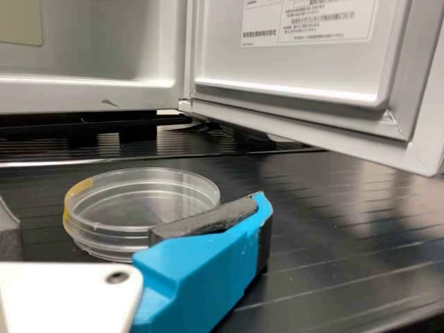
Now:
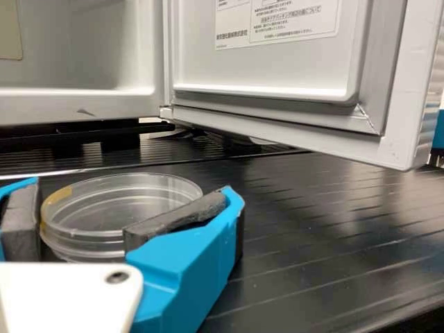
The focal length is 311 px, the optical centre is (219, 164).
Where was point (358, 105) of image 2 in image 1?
[387, 110]
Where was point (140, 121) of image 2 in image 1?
[158, 112]
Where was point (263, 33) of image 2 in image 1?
[293, 34]
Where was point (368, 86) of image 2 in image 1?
[399, 93]
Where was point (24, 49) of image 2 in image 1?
[43, 35]
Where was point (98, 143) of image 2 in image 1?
[117, 134]
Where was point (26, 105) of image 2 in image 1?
[54, 93]
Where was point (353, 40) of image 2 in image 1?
[387, 48]
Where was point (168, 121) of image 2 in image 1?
[186, 114]
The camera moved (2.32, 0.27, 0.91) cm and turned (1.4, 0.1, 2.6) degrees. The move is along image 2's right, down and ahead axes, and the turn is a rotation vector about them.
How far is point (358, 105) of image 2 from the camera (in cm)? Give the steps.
In image 1: (387, 110)
Lens distortion: small
Without the rotation = (387, 110) rotated by (-1.4, -0.1, -2.6) degrees = (383, 110)
Shift in x = 383 - 358 = 25 px
Pixels from centre = 383 - 219 = 164 px
Depth = (focal length * move right - pixels from centre * move ahead) / shift = (311 * 2.32 - 164 * 0.91) / 25 = (721.52 - 149.24) / 25 = 572.28 / 25 = 22.9 cm
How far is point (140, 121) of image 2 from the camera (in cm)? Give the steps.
In image 1: (158, 112)
Lens distortion: small
Without the rotation = (158, 112) rotated by (-1.4, -0.1, -2.6) degrees = (156, 123)
Shift in x = 156 - 140 = 16 px
Pixels from centre = 156 - 219 = -63 px
Depth = (focal length * move right - pixels from centre * move ahead) / shift = (311 * 2.32 - (-63) * 0.91) / 16 = (721.52 - (-57.33)) / 16 = 778.85 / 16 = 48.7 cm
